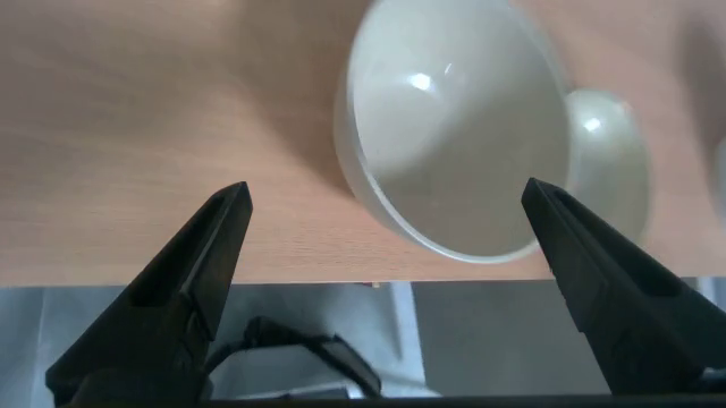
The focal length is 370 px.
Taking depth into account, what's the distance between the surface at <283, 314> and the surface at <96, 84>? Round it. about 87 centimeters
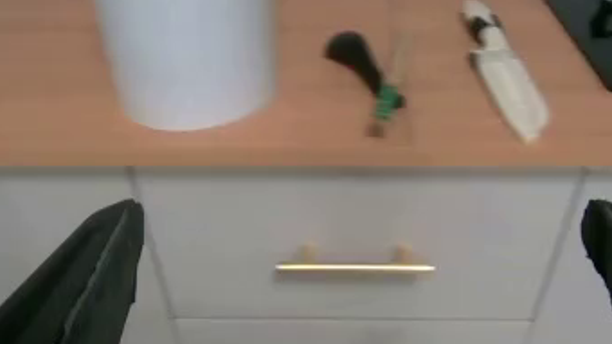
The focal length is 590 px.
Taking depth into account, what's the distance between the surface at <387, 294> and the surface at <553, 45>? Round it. about 31 centimeters
